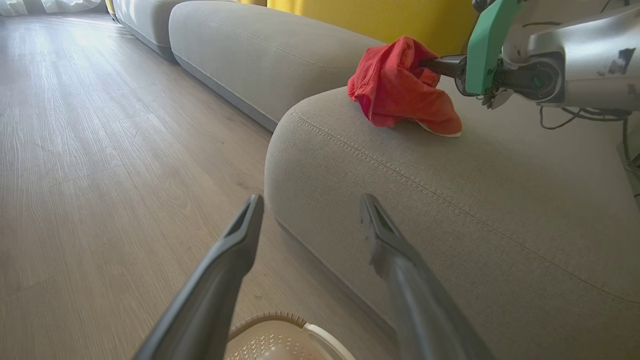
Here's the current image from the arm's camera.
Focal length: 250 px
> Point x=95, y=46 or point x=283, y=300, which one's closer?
Point x=283, y=300
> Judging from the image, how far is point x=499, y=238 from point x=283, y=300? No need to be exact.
0.40 m
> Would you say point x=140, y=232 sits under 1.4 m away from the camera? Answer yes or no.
Yes
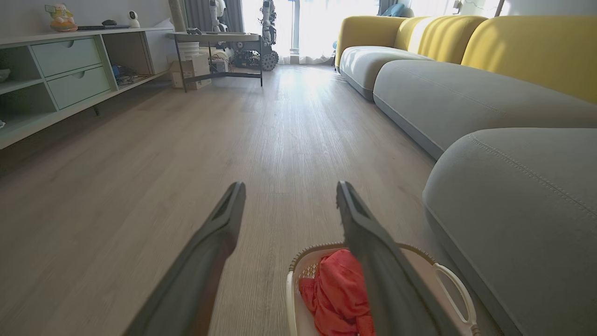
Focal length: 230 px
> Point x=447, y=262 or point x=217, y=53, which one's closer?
Point x=447, y=262
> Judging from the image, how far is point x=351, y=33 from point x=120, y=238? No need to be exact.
3.01 m
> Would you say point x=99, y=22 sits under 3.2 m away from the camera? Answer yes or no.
Yes
